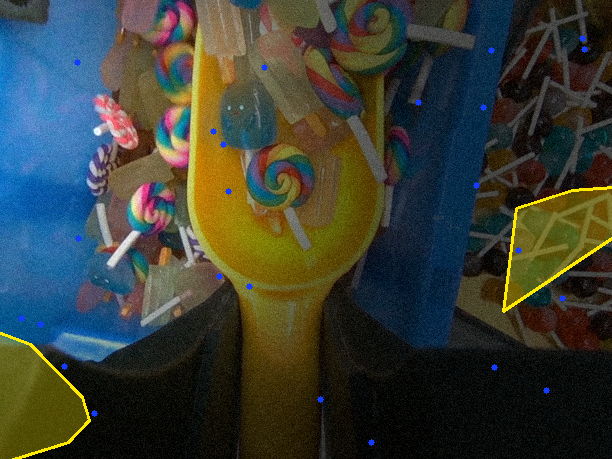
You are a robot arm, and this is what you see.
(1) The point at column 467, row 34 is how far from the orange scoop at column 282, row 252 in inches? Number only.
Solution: 3.4
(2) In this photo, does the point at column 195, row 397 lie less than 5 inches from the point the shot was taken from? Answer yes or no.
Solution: Yes.
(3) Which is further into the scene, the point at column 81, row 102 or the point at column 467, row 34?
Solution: point at column 81, row 102
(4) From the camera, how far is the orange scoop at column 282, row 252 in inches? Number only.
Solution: 5.2
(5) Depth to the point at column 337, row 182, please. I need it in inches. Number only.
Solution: 5.5
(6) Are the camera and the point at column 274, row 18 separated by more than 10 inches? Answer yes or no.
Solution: No.
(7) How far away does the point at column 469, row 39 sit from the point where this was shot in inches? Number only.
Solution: 4.8
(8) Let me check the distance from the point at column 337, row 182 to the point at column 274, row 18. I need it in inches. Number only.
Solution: 2.1
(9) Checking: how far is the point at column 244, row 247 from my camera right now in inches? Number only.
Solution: 5.1
